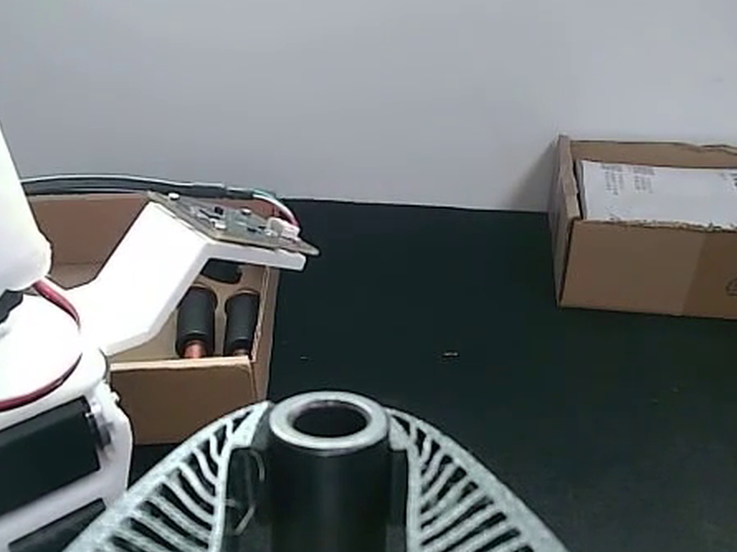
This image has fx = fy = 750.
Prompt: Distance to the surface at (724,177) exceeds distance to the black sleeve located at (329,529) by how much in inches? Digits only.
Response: 12.6

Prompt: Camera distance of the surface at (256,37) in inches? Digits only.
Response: 17.8

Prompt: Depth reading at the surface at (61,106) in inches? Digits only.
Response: 19.3

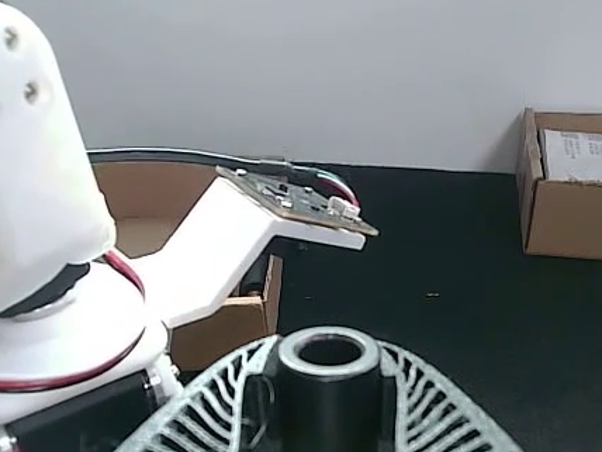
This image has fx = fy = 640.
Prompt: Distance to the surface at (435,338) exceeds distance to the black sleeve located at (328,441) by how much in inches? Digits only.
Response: 8.3

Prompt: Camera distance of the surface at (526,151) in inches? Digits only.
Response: 15.7

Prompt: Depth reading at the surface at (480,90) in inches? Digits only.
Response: 17.8

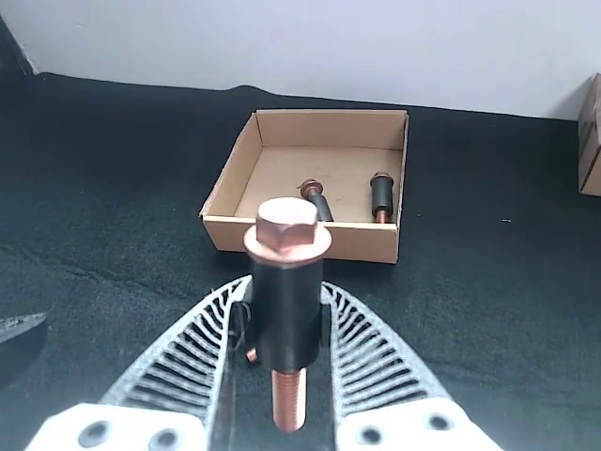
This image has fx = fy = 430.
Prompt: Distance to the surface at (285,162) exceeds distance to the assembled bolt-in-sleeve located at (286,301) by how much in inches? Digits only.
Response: 13.3

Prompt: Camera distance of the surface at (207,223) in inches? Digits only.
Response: 13.5

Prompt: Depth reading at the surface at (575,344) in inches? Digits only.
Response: 10.9

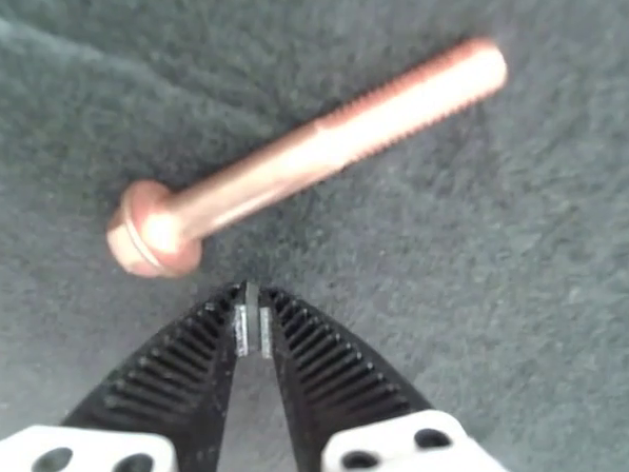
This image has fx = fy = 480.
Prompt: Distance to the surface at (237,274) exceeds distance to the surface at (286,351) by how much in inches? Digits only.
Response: 2.4

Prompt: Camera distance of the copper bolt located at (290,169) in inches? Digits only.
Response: 5.0

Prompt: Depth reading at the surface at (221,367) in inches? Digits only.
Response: 4.0

